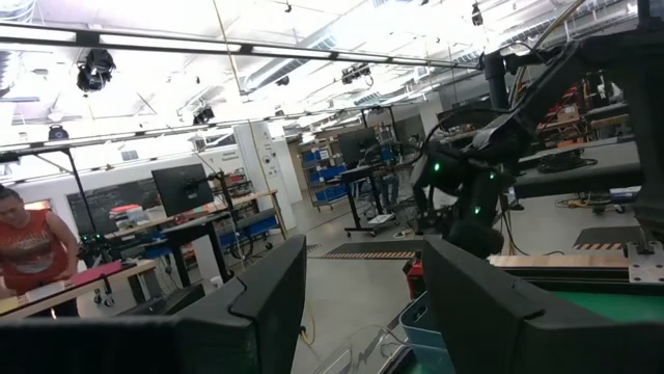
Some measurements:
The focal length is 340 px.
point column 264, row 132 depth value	5.630 m
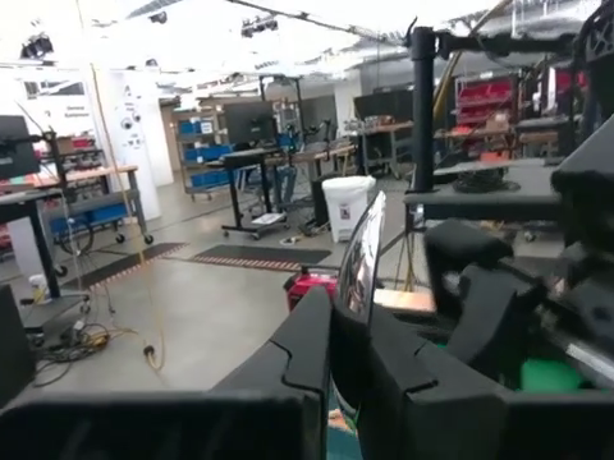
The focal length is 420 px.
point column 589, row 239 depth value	0.164 m
